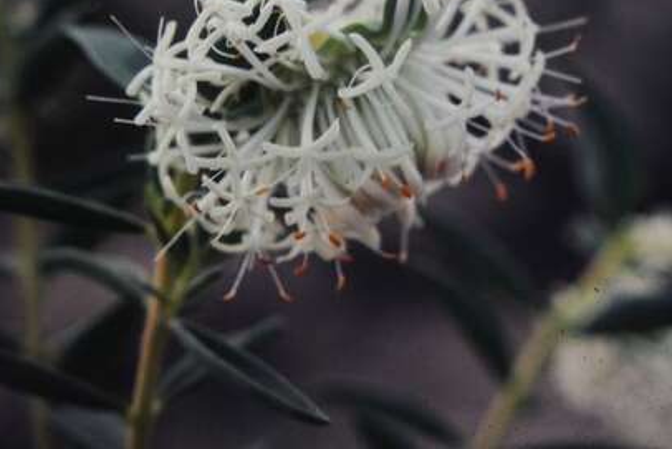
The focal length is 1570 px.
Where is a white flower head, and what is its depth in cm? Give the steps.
Location: (346, 93)
Edges: (158, 176), (528, 17)
Apparent size = √((528 − 158)² + (176 − 17)²) = 403 px
Physical size ≈ 3.7 cm
Depth = focal length × physical size / apparent size = 1570 × 3.7 / 403 = 14.4 cm
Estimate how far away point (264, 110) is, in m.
0.145
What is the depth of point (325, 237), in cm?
14.4
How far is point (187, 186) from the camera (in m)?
0.145
